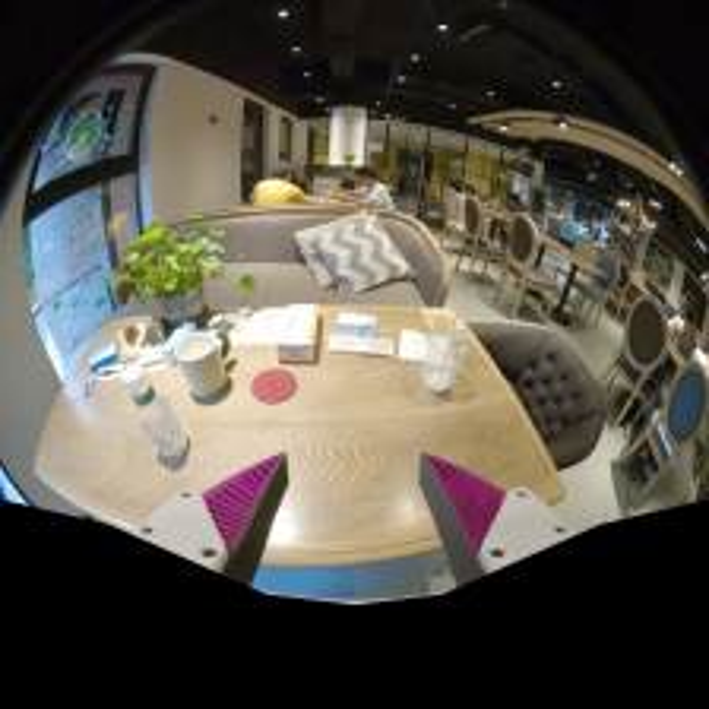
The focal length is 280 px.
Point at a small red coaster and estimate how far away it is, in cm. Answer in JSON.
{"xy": [276, 387], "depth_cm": 50.4}
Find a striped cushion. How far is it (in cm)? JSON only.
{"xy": [356, 251], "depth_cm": 129.0}
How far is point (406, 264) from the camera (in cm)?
137.3
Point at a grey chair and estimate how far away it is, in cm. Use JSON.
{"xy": [558, 384], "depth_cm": 73.9}
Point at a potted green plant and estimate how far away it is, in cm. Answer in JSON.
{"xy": [169, 267], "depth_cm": 50.7}
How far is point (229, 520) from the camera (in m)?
0.08
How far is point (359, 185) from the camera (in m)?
2.55
